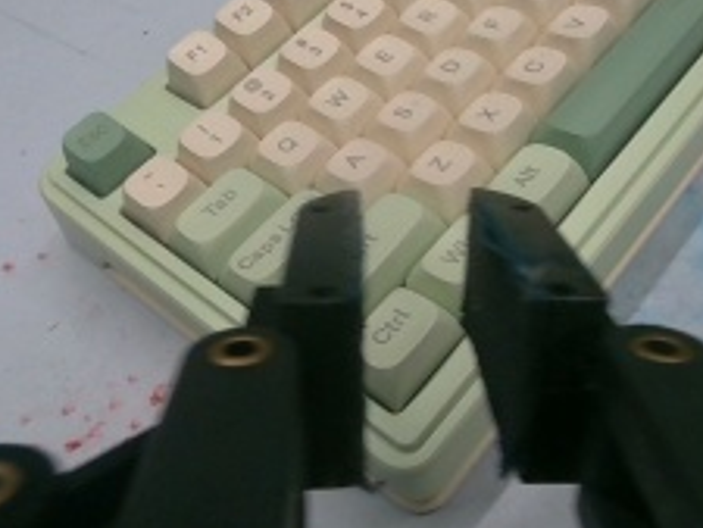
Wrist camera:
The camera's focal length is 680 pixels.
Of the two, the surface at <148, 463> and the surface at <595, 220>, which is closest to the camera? The surface at <148, 463>, it seems.
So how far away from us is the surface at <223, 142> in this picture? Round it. I'd estimate 18 cm.
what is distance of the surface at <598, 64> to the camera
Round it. Maybe 17 cm.
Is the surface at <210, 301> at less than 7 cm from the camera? No
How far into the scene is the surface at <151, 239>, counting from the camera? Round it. Maybe 17 cm.
